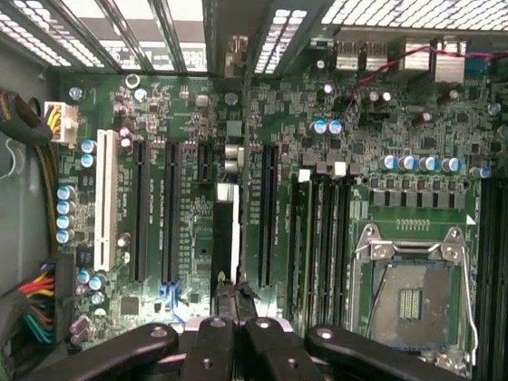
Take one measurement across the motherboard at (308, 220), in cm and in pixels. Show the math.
Physical size: about 27.0 cm
Edge pixels: (60, 215), (477, 224)
Size in the image = sqrt((477 - 60)^2 + (224 - 215)^2) = 417 px
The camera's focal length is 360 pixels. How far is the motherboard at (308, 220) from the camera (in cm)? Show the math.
Depth = focal length * physical size / size in the image = 360 * 27.0 / 417 = 23.3 cm
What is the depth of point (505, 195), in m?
0.225
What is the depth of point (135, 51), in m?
0.192
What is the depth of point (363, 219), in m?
0.231
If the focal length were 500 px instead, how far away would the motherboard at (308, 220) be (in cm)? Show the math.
Depth = focal length * physical size / size in the image = 500 * 27.0 / 417 = 32.4 cm
